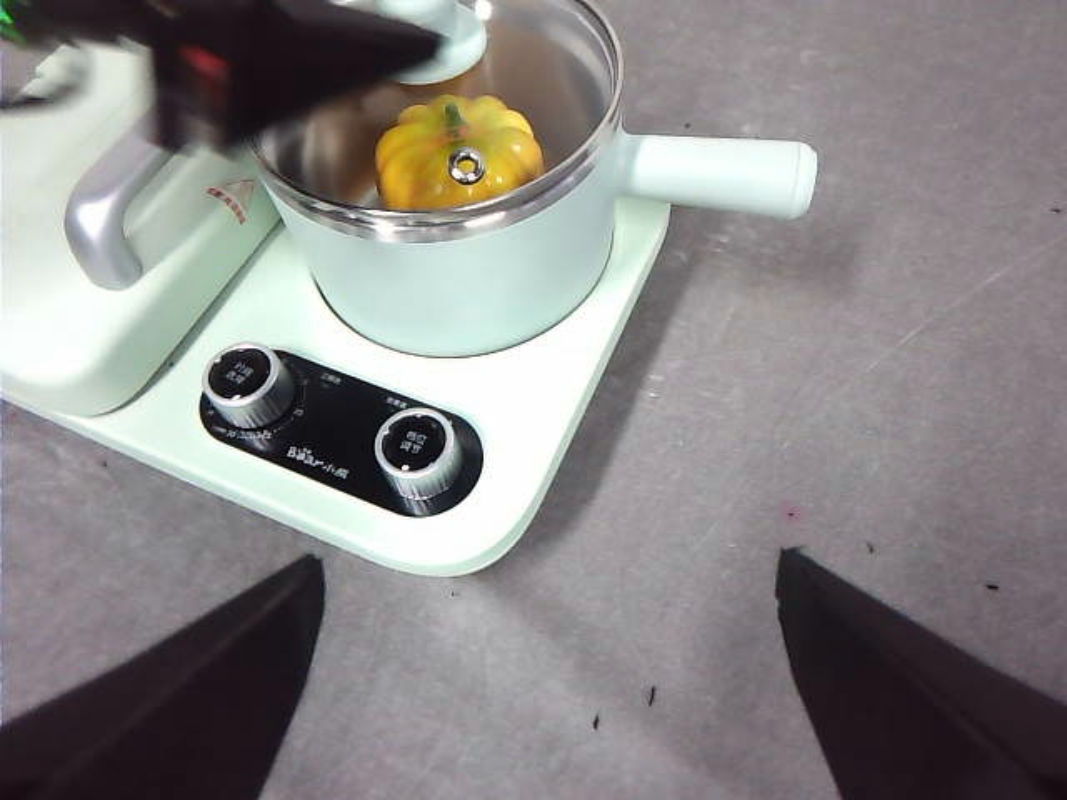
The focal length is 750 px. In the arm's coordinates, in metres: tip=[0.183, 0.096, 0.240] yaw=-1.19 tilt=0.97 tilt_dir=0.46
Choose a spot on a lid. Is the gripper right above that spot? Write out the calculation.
Lid: at (551, 65)
Where the gripper would land: (603, 778)
Offset right in the image ≈ -0.011 m
Offset up in the image ≈ 0.272 m
Image right, in the arm's axes = (cos(yaw), sin(yaw)) = (cos(-1.19), sin(-1.19)) = (0.372, -0.928)
Image up, in the arm's axes = (-sin(yaw), cos(yaw)) = (0.928, 0.372)
Move = offset right × image right + offset up × image up = -0.011 × (0.372, -0.928) + 0.272 × (0.928, 0.372) = (0.248, 0.111) m
Target = tip + move = (0.183, 0.096) + (0.248, 0.111) = (0.431, 0.207) m
Length of the move = √(0.248² + 0.111²) = 0.272 m
Lined up (within 0.02 m)? 0.272 ≥ 0.02, so no
